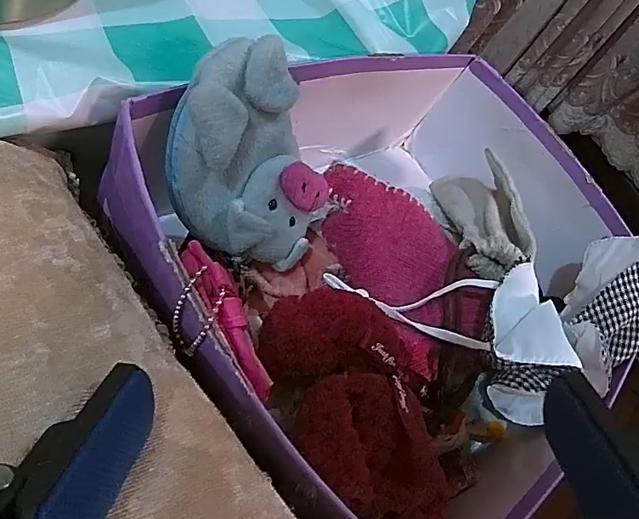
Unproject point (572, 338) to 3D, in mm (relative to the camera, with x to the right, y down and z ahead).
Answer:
(136, 45, 259)

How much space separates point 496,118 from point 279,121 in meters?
0.225

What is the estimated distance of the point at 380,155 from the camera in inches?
17.53

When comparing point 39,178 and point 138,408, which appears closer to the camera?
point 138,408

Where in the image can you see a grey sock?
(493, 216)

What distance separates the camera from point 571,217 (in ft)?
1.260

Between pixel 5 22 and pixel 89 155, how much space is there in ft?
0.281

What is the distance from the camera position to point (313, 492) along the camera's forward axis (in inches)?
6.28

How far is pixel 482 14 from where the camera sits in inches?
43.74

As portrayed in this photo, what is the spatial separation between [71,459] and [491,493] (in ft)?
0.723

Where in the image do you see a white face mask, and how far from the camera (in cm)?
[527, 335], 23.6 cm

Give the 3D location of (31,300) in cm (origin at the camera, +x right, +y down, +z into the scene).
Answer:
(-7.8, 1.2, 12.6)

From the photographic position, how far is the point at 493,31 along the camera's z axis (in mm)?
1274

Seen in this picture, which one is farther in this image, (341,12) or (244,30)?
(341,12)

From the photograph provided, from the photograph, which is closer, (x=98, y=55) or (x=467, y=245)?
(x=98, y=55)

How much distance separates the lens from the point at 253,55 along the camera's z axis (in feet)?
0.732

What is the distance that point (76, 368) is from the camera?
0.398ft

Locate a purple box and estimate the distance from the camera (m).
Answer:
(140, 182), 0.191 m

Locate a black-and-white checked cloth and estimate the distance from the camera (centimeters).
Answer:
(629, 309), 26.3 centimeters

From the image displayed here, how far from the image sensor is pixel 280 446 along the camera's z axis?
0.162 meters

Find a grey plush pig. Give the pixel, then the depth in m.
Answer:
(242, 165), 0.250 m

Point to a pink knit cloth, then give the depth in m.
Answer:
(391, 233), 0.288 m

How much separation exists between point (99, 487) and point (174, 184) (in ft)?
0.559
